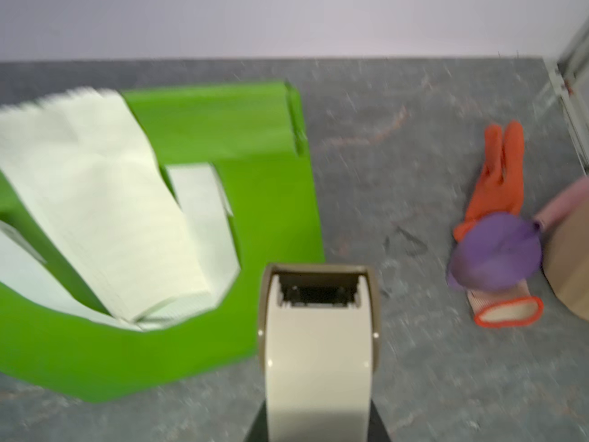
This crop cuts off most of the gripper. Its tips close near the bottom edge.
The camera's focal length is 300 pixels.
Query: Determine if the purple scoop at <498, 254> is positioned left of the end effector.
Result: no
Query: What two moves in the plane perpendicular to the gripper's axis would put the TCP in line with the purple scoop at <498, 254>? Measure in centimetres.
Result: 20.1 right and 7.0 down
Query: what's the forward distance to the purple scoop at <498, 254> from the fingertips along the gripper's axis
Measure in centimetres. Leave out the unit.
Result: 23.3
